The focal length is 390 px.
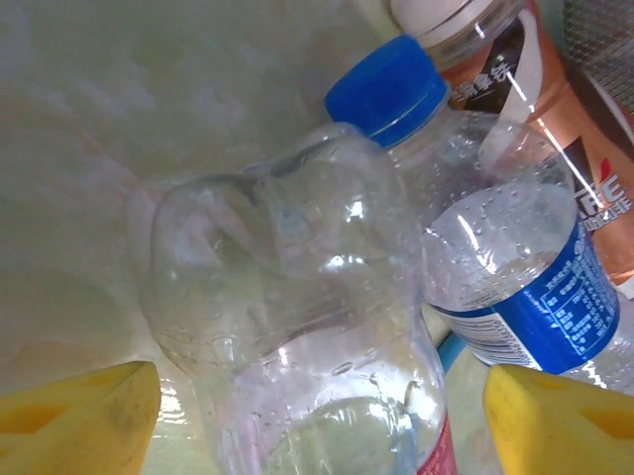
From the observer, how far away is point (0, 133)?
3.12 inches

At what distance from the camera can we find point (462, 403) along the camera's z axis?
0.199 m

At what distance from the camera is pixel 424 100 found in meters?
0.098

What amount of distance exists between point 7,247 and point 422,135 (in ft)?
0.337

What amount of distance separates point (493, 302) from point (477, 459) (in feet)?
0.511

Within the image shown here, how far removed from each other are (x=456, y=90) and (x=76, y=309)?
0.133m

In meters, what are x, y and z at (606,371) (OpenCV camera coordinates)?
(0.096, 0.045, 0.128)

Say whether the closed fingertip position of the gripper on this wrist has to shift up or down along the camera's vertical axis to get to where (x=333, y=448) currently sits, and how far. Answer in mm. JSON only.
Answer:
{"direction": "down", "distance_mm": 18}

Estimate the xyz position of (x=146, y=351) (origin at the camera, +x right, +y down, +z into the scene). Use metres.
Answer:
(-0.046, 0.031, 0.103)

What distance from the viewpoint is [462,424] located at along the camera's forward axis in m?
0.203

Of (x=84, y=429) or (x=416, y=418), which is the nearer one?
(x=84, y=429)

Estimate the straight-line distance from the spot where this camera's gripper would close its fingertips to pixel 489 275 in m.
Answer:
0.053

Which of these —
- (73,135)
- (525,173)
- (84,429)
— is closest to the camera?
(84,429)

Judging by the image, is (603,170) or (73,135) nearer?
(73,135)

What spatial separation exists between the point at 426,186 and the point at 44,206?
0.310 ft

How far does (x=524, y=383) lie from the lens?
78 millimetres

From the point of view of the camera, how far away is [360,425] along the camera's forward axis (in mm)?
89

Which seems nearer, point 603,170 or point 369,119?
point 369,119

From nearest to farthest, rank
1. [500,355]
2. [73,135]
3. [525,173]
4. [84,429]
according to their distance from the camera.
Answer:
[84,429], [73,135], [525,173], [500,355]

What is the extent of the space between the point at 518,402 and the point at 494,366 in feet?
0.037

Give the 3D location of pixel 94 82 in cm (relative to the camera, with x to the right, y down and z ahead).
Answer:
(-5.0, -3.5, 8.7)

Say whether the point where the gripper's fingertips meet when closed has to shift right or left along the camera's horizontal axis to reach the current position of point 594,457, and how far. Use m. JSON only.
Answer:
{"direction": "right", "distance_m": 0.041}

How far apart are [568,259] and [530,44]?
0.068 metres

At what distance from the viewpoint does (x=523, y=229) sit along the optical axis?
10.7cm

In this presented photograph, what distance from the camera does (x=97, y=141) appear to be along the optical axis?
0.293 feet

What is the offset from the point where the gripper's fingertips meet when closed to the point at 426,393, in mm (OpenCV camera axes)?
(26, 9, 1)

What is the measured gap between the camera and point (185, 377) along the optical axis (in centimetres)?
11.0
